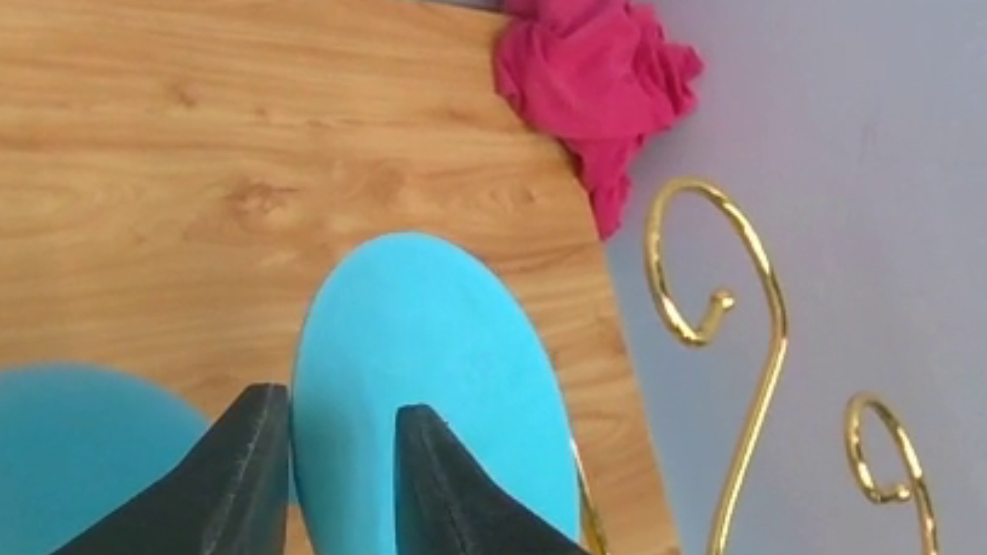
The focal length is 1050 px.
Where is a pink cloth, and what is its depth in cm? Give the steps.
Location: (590, 66)
Edge pixels: (505, 1), (644, 139)
Size in the image = √((644 − 505)² + (139 − 1)²) = 196 px
True size ≈ 15.8 cm
Distance = focal length × true size ÷ size in the image = 1050 × 15.8 ÷ 196 = 84.6 cm
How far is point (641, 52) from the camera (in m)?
0.84
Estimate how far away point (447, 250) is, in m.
0.18
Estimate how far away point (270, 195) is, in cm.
61.8
